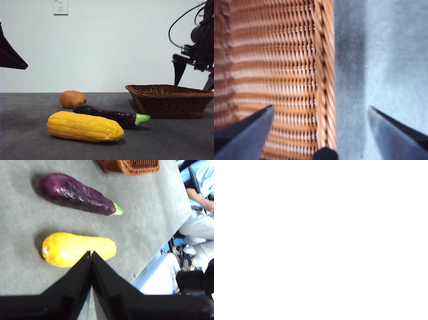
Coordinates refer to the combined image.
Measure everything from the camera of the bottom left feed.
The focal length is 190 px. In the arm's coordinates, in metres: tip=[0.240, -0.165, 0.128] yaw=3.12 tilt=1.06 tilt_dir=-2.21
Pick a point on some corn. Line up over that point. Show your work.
Corn: pixel (79, 249)
Spot straight below the gripper: (11, 277)
Gap right in the picture: about 0.066 m
Gap up in the picture: about 0.036 m
Picture right, in the arm's axes = (cos(yaw), sin(yaw)) = (cos(3.12), sin(3.12)) = (-1.000, 0.022)
Picture up, in the arm's axes = (-sin(yaw), cos(yaw)) = (-0.022, -1.000)
Move = gap right * picture right + gap up * picture up = 0.066 * (-1.000, 0.022) + 0.036 * (-0.022, -1.000) = (-0.067, -0.035) m
Target = tip + move = (0.240, -0.165) + (-0.067, -0.035) = (0.173, -0.200) m
Length of the move = sqrt((-0.067)^2 + (-0.035)^2) = 0.076 m
Lined up before moving (within 0.02 m)? 0.076 >= 0.02, so no
